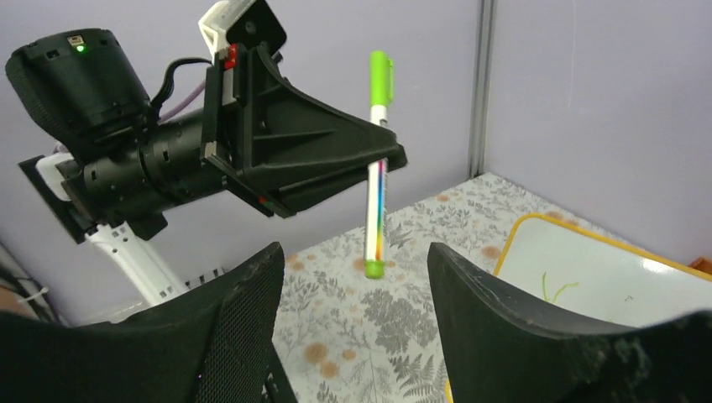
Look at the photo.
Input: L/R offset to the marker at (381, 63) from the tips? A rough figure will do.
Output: right: 14 millimeters
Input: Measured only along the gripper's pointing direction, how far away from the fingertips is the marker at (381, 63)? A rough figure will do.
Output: 124 millimeters
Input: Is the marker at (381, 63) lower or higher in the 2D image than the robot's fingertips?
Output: higher
